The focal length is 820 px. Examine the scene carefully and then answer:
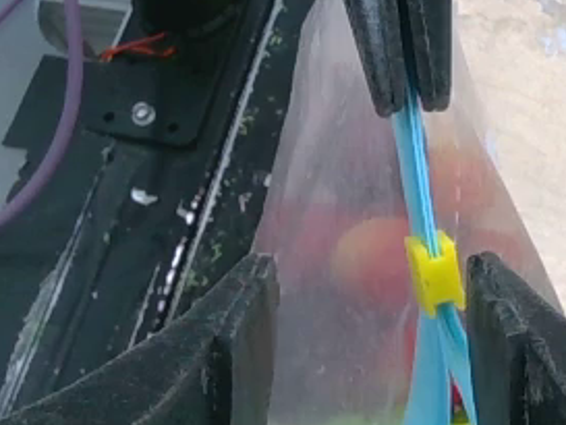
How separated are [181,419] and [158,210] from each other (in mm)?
390

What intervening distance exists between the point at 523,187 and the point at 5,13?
1.134 feet

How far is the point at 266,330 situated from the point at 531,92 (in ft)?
1.210

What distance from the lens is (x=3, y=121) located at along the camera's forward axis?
1.659 feet

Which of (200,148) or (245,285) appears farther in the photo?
(200,148)

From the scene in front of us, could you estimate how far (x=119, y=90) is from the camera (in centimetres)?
49.4

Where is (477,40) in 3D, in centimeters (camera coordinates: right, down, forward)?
(11.8, -10.4, 48.1)

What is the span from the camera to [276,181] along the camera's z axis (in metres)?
0.465

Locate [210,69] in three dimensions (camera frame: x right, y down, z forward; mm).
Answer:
(-42, -86, 492)

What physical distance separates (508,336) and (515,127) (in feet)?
1.222

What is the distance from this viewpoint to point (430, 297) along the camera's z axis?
15.6 cm

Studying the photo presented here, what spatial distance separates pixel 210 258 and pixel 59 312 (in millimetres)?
83

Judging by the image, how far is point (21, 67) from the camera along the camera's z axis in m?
0.521

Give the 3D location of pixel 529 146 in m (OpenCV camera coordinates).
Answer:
(0.139, -0.037, 0.445)

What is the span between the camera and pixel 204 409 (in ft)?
0.288

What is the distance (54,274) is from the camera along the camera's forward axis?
17.90 inches

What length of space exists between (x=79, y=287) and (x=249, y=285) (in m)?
0.345

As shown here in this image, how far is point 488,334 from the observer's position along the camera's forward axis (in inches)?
4.52

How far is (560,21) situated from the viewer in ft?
1.561
